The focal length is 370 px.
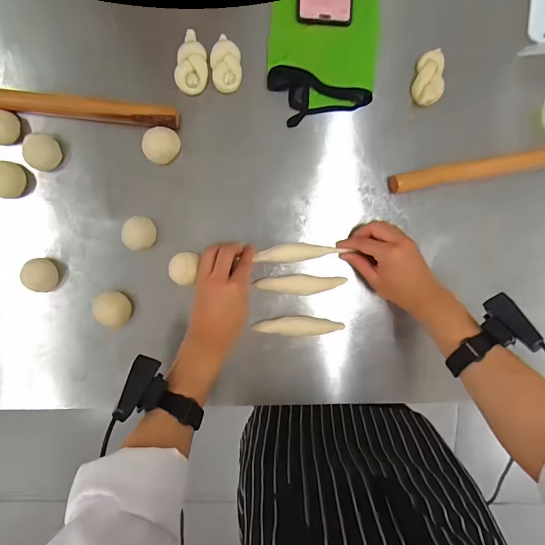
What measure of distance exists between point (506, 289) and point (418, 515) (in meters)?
0.353

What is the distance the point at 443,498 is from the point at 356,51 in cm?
69.0

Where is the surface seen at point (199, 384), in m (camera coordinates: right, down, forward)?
(-0.088, 0.135, 0.442)

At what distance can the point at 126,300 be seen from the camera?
0.520 m

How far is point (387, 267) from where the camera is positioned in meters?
0.483

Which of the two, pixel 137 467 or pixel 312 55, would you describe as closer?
pixel 137 467

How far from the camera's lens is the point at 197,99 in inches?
20.26

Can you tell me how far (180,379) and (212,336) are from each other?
6.4 centimetres

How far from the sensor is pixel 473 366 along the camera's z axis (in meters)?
0.431

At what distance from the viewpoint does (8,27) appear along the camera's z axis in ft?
1.893

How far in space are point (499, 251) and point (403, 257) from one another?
0.196m

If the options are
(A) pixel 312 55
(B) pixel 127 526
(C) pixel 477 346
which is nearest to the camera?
(B) pixel 127 526

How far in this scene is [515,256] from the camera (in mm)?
558

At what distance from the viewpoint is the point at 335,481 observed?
1.904 feet

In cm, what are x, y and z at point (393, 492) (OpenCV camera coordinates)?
(18.6, 33.8, 56.4)

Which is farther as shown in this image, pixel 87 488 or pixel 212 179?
pixel 212 179

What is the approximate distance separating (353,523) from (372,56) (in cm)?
64.1

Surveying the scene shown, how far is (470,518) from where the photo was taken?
55.7cm

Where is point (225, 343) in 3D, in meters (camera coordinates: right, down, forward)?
(-0.060, 0.091, 0.470)

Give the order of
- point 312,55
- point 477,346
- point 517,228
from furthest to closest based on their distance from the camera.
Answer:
point 517,228 → point 312,55 → point 477,346

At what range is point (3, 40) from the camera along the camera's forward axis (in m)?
0.577

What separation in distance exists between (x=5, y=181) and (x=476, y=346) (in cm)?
63.2

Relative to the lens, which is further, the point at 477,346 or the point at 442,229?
the point at 442,229
